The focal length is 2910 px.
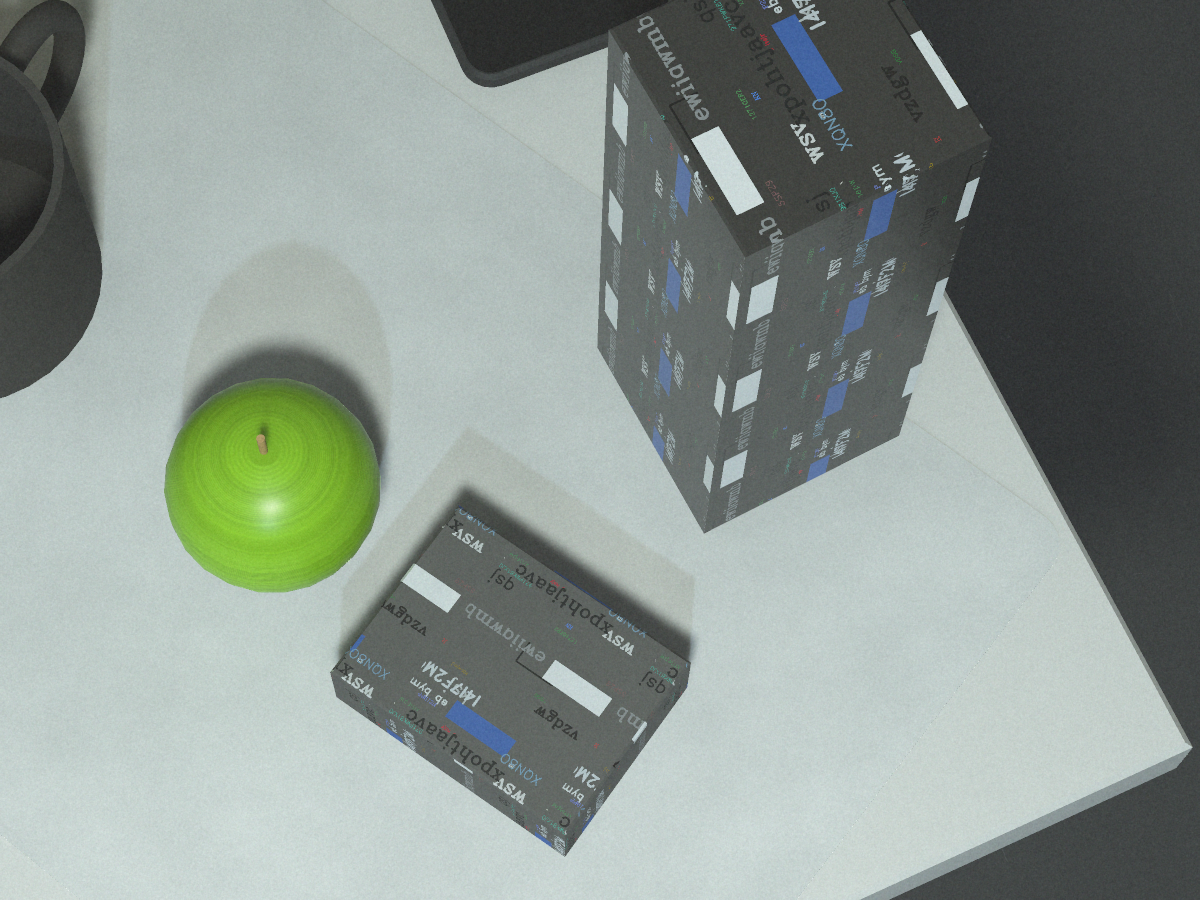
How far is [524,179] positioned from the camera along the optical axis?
3.107 feet

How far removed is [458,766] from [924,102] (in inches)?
9.99

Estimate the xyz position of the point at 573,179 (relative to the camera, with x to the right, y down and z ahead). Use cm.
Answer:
(-0.9, -8.8, 94.8)

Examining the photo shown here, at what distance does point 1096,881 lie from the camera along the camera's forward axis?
1.588m

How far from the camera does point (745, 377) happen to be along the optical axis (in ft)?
2.594

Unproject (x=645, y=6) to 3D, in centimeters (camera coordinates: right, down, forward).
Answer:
(1.5, -14.6, 96.1)

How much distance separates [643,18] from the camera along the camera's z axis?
73.1cm

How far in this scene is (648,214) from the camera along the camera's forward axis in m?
0.781

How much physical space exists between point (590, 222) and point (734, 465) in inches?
4.85

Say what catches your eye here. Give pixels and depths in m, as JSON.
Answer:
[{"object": "box", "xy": [511, 679], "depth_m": 0.858}]

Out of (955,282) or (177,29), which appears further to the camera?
(955,282)

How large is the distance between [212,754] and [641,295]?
0.193 metres

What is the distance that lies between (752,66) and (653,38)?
2.6cm

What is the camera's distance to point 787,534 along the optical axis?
0.906m

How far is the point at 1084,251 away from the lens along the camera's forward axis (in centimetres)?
172.0

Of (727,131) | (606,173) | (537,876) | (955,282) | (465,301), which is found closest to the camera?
(727,131)

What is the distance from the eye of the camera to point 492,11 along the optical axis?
96.0 centimetres

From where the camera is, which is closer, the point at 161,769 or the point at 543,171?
the point at 161,769
